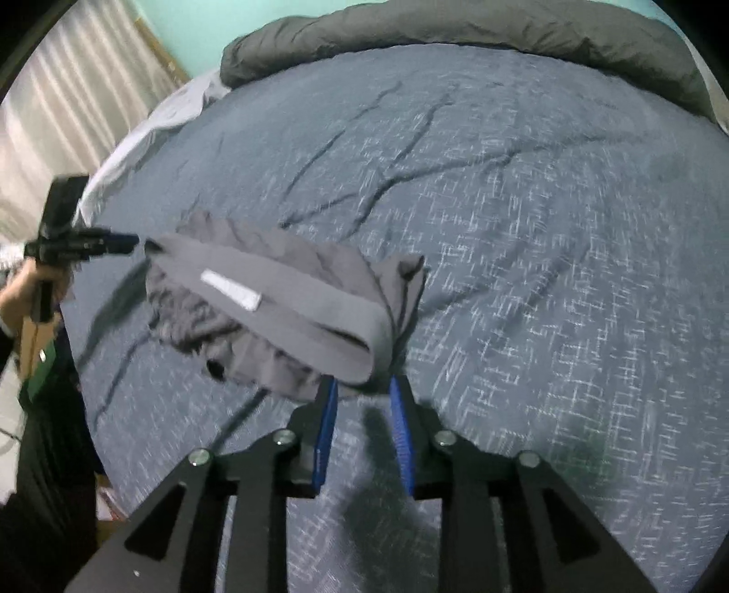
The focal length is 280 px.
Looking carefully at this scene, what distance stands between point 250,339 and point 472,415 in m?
0.151

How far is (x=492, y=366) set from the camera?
146mm

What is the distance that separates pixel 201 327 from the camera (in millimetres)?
203

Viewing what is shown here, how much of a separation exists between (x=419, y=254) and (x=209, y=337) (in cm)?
17.4

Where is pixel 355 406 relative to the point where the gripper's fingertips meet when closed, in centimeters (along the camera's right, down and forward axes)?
(-0.5, 1.9, 2.6)

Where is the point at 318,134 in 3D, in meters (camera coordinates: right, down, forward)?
(-0.059, -0.239, 0.326)

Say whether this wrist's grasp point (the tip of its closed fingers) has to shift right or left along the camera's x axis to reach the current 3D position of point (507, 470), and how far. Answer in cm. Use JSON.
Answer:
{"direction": "right", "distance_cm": 4.2}

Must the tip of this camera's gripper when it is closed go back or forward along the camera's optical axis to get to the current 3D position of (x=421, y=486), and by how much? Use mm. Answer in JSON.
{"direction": "back", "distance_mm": 65}

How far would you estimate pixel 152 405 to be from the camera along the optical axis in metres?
0.185

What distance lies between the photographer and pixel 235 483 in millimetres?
62

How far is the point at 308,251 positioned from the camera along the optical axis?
0.710ft

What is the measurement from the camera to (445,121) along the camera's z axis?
27.0 cm

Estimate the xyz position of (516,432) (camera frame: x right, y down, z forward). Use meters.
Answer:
(0.082, 0.065, 0.122)

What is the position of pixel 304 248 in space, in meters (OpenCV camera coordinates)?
(-0.046, -0.050, 0.220)

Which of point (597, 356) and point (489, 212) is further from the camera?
point (489, 212)

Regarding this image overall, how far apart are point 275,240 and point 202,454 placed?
205 millimetres

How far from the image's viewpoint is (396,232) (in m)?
0.209

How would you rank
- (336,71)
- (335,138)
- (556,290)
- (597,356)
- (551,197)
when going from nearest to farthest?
1. (597,356)
2. (556,290)
3. (551,197)
4. (335,138)
5. (336,71)

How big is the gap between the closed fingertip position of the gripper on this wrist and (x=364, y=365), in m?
0.028

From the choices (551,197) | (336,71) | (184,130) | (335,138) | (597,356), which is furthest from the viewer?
(184,130)

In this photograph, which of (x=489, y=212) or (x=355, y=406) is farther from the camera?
(x=489, y=212)

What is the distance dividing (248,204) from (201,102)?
1133 millimetres

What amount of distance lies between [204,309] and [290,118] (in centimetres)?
38.3

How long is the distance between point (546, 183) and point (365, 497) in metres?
0.279

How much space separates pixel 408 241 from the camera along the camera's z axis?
202mm

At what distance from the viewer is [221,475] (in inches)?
2.50

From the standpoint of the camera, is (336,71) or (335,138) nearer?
(335,138)
